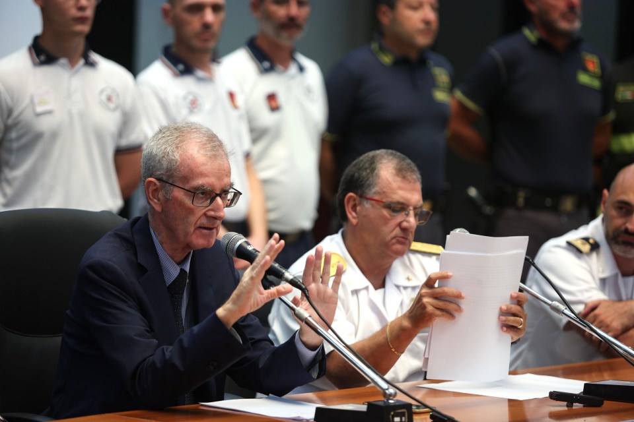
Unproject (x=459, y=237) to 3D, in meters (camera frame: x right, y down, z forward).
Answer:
(0.37, 0.07, 5.04)

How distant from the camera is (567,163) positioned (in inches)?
392

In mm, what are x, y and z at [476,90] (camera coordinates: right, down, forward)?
(826, -628, 10094)

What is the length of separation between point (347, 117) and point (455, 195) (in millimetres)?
4138

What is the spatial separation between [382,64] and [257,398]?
16.4 feet

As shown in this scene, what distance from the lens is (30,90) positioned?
7371 mm

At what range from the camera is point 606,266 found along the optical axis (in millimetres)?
7234

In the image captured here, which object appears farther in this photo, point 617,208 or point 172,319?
point 617,208

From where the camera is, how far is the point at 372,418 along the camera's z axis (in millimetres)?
4109

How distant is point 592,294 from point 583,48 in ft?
12.0

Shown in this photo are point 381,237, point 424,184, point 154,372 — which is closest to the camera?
point 154,372

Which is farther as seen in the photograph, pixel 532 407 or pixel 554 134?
pixel 554 134

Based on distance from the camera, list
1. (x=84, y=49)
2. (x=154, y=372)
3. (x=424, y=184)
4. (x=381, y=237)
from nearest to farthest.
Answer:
(x=154, y=372)
(x=381, y=237)
(x=84, y=49)
(x=424, y=184)

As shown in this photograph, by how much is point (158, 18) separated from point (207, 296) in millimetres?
5871

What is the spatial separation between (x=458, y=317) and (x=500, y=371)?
19 cm

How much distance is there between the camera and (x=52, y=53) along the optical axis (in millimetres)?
7594

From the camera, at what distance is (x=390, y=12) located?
32.6ft

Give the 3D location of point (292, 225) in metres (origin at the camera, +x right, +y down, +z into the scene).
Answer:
(-0.12, 0.07, 9.34)

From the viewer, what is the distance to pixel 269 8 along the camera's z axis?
31.2ft

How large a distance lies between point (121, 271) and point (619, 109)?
6.26 m

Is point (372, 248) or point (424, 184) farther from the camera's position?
point (424, 184)

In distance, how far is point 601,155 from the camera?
10859mm

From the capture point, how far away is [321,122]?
9.55m
